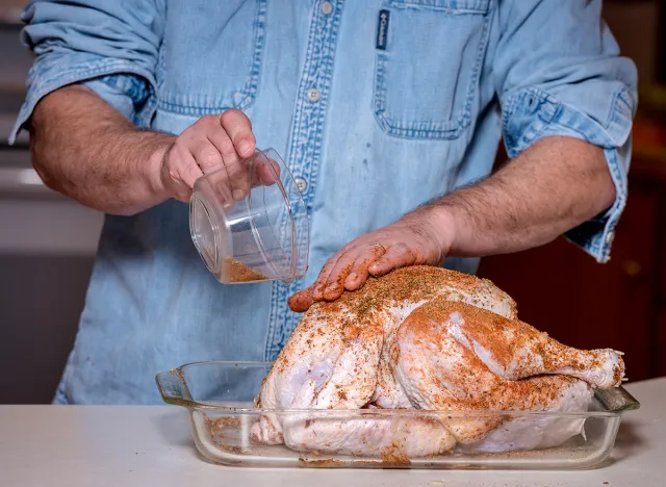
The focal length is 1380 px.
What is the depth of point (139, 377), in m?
1.523
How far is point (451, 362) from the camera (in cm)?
115.4
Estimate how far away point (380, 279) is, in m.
1.246
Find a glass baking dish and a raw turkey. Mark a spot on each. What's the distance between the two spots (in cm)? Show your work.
Glass baking dish: at (239, 449), depth: about 115.5 cm
Raw turkey: at (426, 373), depth: about 115.7 cm
Gap across the image: about 16.9 cm
Depth gap = 115.7 - 115.5 = 0.2 cm
Distance = sqrt(gap across the image^2 + depth gap^2) = sqrt(16.9^2 + 0.2^2) = 16.9 cm
